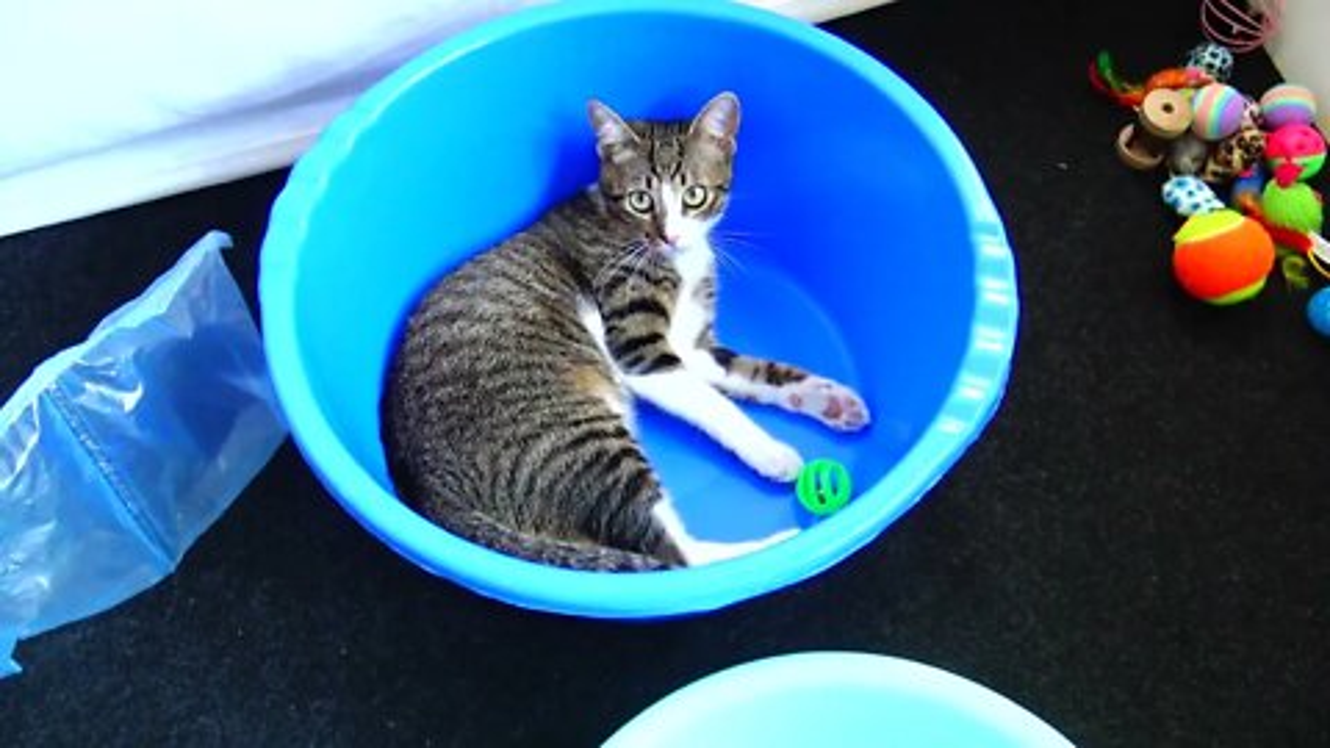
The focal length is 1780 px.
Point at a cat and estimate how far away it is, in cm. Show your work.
Pixel: (588, 358)
Opposite edges: (477, 541), (738, 103)
Apparent size = √((738 - 477)² + (541 - 103)²) = 510 px
Physical size ≈ 32.1 cm
Distance = focal length · physical size / apparent size = 1780 · 32.1 / 510 = 112.0 cm
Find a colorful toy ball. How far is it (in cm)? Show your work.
Pixel: (1223, 256)
Opposite edges: (1173, 253), (1273, 261)
Apparent size = √((1273 - 1173)² + (261 - 253)²) = 100 px
Physical size ≈ 6.9 cm
Distance = focal length · physical size / apparent size = 1780 · 6.9 / 100 = 122.8 cm
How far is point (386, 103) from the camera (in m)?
1.105
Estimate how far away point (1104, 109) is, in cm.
135.9
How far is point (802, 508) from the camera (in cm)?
117.3
